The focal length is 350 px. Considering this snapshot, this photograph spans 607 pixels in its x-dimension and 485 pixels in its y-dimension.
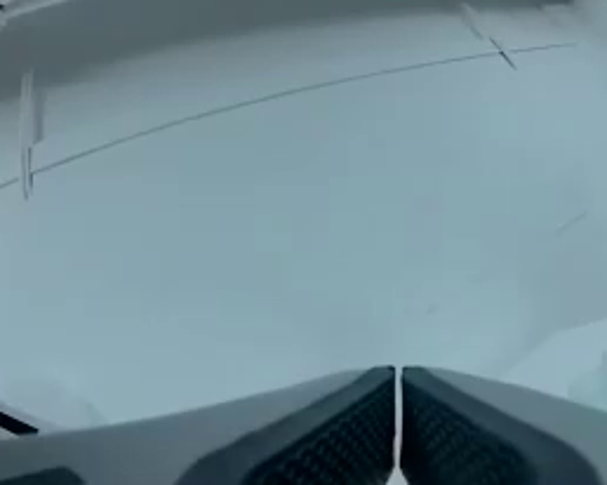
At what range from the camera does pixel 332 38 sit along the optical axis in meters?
1.583

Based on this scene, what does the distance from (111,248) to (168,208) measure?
0.784ft

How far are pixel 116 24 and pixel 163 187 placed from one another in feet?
3.444

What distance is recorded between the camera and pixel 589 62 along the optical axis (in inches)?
64.17

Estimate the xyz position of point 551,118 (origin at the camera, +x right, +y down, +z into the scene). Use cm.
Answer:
(126.0, -61.8, 144.8)

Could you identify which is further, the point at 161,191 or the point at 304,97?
the point at 304,97

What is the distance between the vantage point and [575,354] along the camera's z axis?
0.758 meters

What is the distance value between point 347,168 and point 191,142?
0.614m

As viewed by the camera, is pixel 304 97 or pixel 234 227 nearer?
pixel 234 227

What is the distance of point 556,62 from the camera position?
160.3cm

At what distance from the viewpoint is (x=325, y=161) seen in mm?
1343

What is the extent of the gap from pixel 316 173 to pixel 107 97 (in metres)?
0.995

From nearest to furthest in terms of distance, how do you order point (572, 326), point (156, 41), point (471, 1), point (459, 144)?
point (572, 326) → point (459, 144) → point (156, 41) → point (471, 1)

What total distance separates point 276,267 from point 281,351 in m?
0.270

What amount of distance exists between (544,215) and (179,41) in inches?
73.65

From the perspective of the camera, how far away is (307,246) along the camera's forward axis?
1236 mm

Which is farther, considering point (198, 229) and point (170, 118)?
point (170, 118)

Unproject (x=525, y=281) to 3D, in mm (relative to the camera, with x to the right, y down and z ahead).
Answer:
(824, 175, 1178)

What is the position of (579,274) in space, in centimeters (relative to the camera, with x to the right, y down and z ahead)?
(110.8, 17.4, 117.9)

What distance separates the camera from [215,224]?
1.264 metres

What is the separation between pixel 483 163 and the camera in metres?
1.346

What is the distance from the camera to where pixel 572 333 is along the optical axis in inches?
36.05

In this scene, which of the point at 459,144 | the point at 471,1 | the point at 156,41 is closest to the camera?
the point at 459,144
